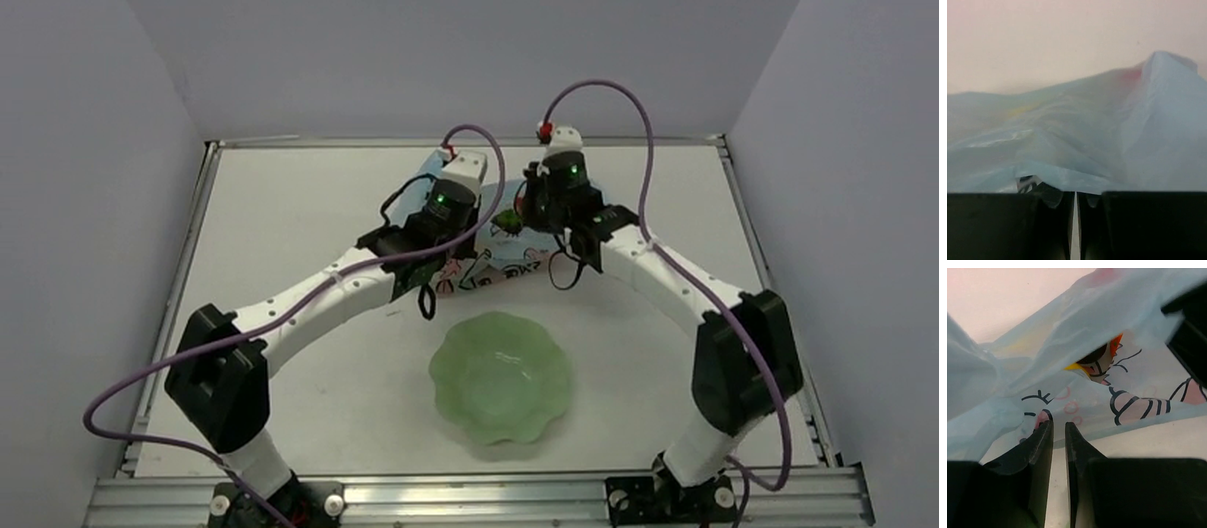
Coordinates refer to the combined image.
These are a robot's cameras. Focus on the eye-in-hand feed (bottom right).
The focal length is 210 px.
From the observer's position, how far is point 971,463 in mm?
34

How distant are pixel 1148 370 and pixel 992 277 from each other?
0.306m

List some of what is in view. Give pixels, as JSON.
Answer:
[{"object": "plastic bag", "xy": [972, 376]}]

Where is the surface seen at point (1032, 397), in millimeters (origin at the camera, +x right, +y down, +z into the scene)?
(-73, -1, 343)

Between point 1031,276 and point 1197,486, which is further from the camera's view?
point 1031,276

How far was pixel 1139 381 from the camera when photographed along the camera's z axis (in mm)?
343

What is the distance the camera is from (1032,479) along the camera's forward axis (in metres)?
0.068

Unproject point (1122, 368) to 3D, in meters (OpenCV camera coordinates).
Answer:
(0.073, -0.048, 0.347)

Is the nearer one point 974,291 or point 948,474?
point 948,474

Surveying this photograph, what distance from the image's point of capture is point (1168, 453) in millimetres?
322

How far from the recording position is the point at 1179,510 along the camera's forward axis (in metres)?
0.031

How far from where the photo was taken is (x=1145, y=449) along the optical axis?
0.321 meters

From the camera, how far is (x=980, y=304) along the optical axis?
0.342m

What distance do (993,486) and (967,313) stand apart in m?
0.370

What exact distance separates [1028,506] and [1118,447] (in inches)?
10.63

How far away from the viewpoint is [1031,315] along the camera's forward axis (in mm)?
344
